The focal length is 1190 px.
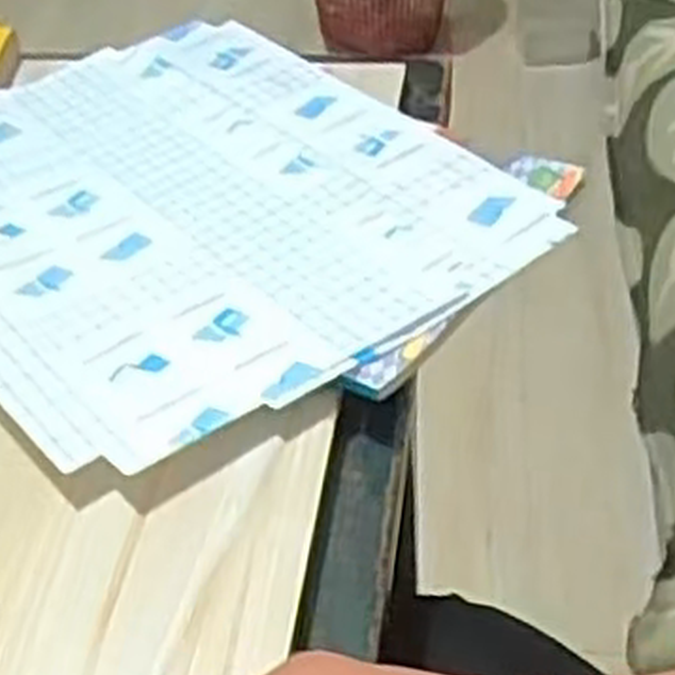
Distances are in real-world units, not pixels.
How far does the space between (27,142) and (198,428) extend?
248 millimetres

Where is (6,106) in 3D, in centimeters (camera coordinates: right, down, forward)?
(-18.3, -12.7, 66.2)

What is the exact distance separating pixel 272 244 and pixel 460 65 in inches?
54.28

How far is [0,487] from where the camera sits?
0.462 m

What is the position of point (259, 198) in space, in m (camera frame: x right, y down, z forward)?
(-0.038, -0.066, 0.583)

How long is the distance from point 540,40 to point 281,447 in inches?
59.62

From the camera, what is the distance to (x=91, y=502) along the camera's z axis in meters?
0.449

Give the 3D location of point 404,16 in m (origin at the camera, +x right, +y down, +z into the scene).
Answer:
(0.099, -0.486, 1.878)

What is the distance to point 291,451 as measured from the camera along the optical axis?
46.3 centimetres

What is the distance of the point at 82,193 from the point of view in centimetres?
59.4

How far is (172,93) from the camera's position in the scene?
0.666 m

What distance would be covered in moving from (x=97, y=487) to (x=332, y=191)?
0.676 ft

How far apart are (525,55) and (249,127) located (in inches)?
51.68

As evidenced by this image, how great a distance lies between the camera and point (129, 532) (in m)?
0.444

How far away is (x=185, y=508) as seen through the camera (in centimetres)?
44.7

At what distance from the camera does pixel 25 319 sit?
0.513 meters

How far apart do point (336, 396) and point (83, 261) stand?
5.64 inches

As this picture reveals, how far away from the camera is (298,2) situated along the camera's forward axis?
2327 mm
